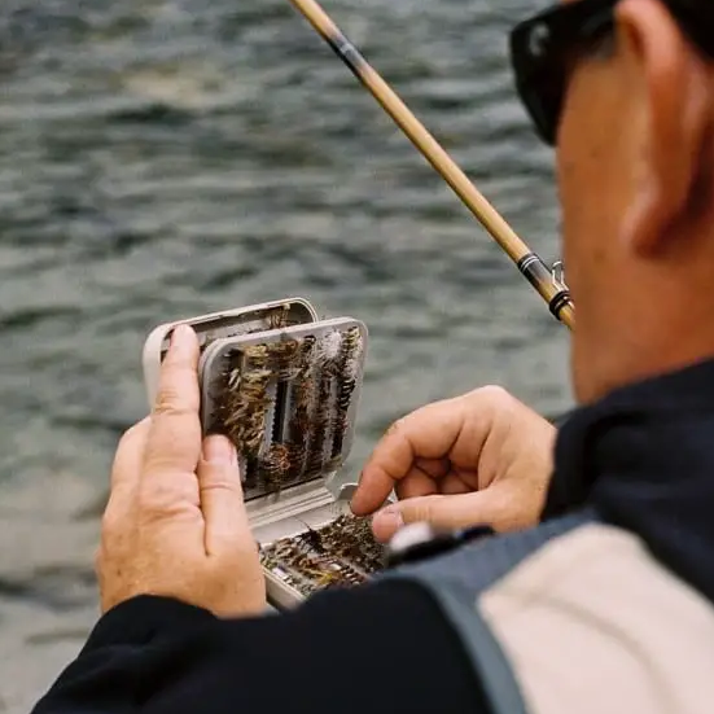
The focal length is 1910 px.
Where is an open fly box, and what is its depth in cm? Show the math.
Position in the image: (287, 433)
Edge pixels: (249, 309), (332, 587)
Size in the image = √((332 − 249)² + (587 − 309)²) = 290 px
Actual size ≈ 14.9 cm
Distance from the camera = focal length × actual size ÷ size in the image = 1910 × 14.9 ÷ 290 = 98.1 cm
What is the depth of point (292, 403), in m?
0.979
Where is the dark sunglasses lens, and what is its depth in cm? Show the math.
Position in the image: (539, 77)
Edge pixels: (528, 21), (550, 144)
Size in the image = √((550 − 528)² + (144 − 21)²) = 125 px
Actual size ≈ 4.3 cm
Distance from the camera = focal length × actual size ÷ size in the image = 1910 × 4.3 ÷ 125 = 65.7 cm
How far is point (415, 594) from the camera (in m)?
0.580
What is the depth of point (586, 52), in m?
0.639
